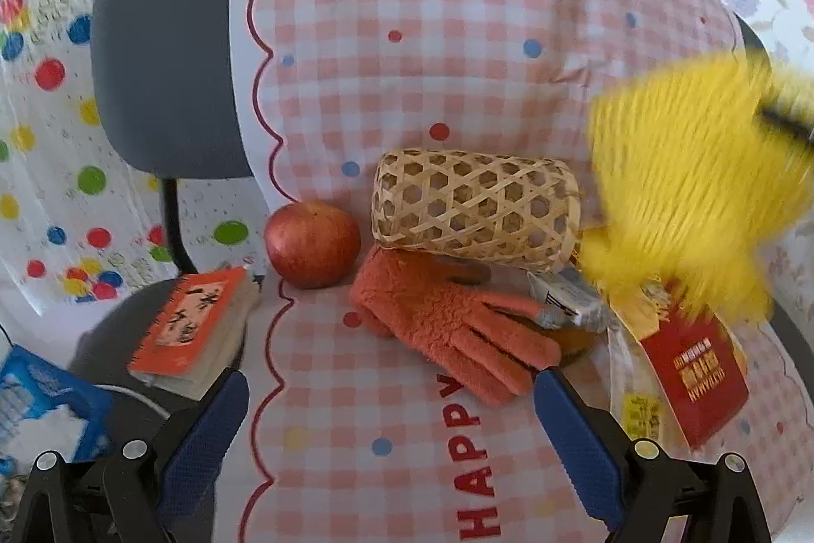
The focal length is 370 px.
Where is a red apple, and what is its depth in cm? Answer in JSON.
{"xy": [311, 244], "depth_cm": 27.4}
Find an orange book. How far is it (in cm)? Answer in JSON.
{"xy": [193, 330], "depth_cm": 22.5}
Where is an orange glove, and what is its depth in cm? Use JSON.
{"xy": [447, 318], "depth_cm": 23.7}
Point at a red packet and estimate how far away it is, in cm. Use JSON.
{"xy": [694, 377], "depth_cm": 16.8}
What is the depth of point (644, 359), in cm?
18.7
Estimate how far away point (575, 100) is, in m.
0.254
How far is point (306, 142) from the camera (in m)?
0.268
